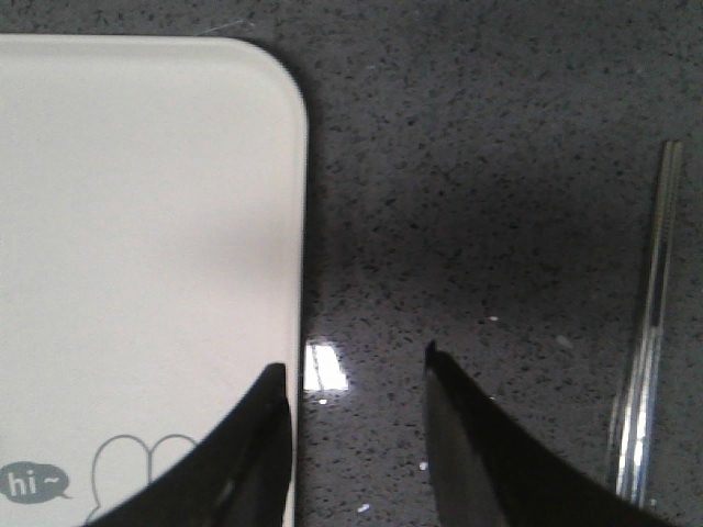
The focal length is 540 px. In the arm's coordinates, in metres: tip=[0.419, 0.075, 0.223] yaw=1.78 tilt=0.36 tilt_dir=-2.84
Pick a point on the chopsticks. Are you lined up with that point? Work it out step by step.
Chopsticks: pixel (649, 328)
Going straight down, the gripper lands at: (368, 326)
Error right in the picture: about 0.115 m
Error up in the picture: about -0.003 m
Picture right, in the arm's axes = (cos(yaw), sin(yaw)) = (cos(1.78), sin(1.78)) = (-0.208, 0.978)
Picture up, in the arm's axes = (-sin(yaw), cos(yaw)) = (-0.978, -0.208)
Move = error right * picture right + error up * picture up = 0.115 * (-0.208, 0.978) + (-0.003) * (-0.978, -0.208) = (-0.021, 0.113) m
Target = tip + move = (0.419, 0.075) + (-0.021, 0.113) = (0.398, 0.188) m
Distance to move = sqrt((-0.021)^2 + 0.113^2) = 0.115 m
Lined up (within 0.02 m)? 0.115 >= 0.02, so no
